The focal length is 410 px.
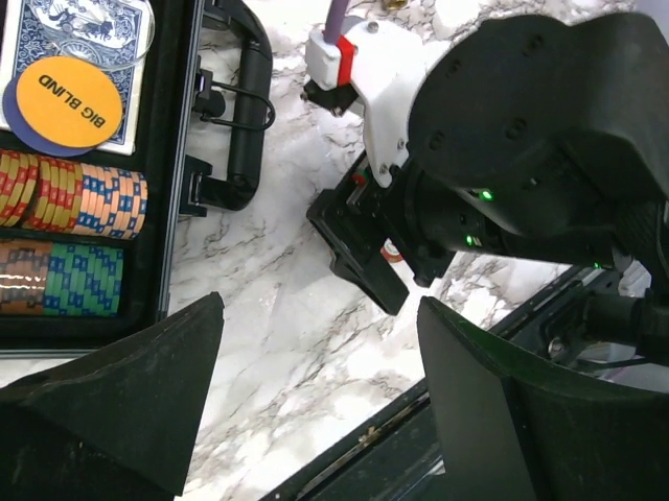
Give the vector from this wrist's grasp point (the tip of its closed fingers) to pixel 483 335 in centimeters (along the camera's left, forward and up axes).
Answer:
(-4.3, -4.7, -0.1)

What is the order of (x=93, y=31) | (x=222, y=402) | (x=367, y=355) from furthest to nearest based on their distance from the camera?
(x=367, y=355), (x=222, y=402), (x=93, y=31)

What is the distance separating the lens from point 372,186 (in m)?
0.223

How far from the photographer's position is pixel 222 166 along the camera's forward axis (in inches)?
11.56

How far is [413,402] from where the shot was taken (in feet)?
1.317

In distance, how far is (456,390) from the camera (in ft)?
0.335

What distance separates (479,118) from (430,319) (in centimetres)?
6.6

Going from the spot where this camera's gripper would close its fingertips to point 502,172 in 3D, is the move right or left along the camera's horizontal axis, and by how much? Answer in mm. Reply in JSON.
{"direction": "right", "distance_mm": 55}

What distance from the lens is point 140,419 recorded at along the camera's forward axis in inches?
3.47

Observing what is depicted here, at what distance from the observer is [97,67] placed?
227 millimetres

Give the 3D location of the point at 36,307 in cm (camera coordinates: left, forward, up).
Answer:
(15.4, 20.6, -2.6)

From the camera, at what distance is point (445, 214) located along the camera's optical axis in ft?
0.708

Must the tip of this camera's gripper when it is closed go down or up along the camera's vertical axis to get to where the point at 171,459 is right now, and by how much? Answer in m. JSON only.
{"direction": "down", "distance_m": 0.034}

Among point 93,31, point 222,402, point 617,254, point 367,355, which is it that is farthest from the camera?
point 367,355

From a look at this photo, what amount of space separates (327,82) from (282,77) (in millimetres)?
133

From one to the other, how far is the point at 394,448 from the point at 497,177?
1.108ft

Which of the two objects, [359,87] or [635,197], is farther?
[359,87]

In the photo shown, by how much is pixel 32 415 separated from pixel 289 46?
0.320m

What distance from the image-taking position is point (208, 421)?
0.969 feet

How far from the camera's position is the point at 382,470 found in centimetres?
38.2

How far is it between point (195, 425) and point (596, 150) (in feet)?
0.462

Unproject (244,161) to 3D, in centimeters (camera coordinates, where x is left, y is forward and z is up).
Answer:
(6.4, 28.1, 6.5)

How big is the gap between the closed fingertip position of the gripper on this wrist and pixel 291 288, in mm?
180

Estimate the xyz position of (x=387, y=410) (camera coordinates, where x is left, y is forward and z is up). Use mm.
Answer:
(-47, 383, -146)

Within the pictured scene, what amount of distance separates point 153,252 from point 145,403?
6.38 inches

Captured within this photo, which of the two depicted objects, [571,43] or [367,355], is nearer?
[571,43]

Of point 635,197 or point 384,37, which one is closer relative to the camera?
point 635,197
